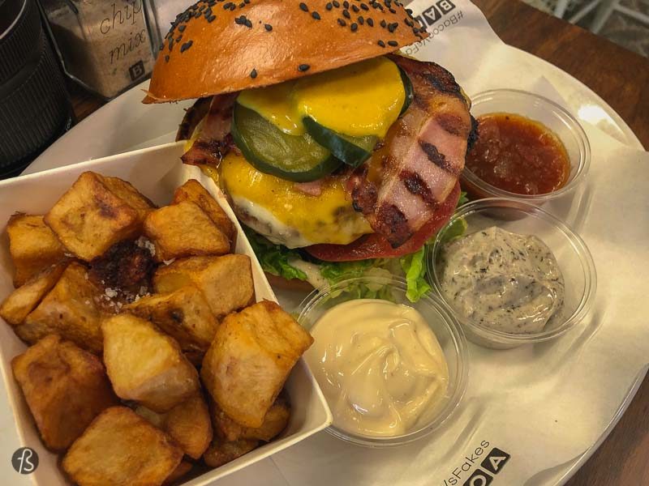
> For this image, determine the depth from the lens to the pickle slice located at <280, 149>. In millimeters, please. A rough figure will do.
307 millimetres
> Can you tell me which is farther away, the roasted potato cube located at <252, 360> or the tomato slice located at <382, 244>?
the tomato slice
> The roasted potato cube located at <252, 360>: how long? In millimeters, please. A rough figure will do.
37 millimetres
